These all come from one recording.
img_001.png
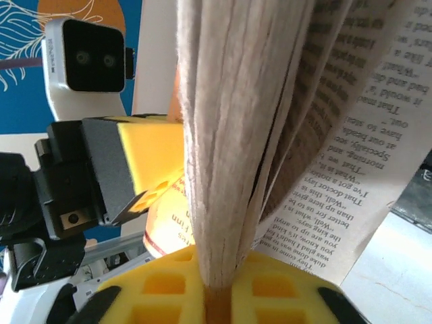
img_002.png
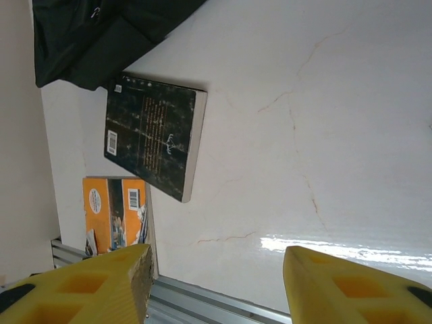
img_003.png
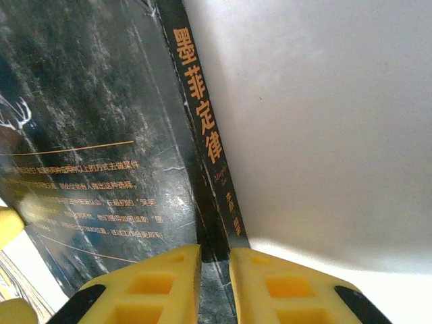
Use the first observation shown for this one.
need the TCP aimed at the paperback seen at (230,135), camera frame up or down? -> up
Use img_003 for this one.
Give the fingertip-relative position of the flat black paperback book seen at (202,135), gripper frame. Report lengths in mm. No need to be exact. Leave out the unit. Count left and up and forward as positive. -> (5, 46, -1)
